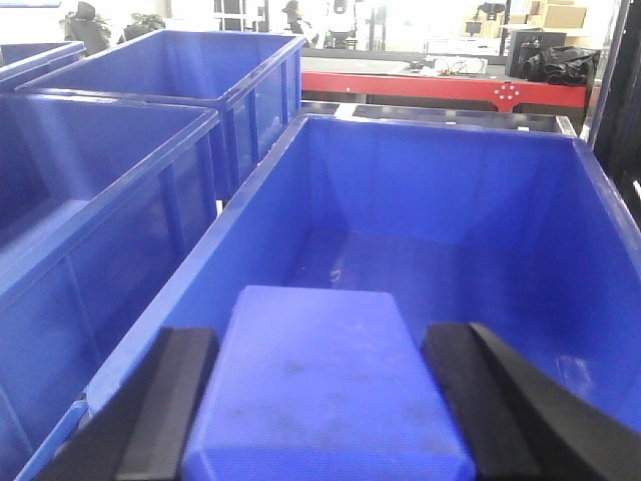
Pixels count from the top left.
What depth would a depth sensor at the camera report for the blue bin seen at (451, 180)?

0.647 metres.

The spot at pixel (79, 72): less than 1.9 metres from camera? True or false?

True.

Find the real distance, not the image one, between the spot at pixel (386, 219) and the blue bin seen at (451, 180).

0.104 metres.

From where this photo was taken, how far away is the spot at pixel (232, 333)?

0.096 metres.

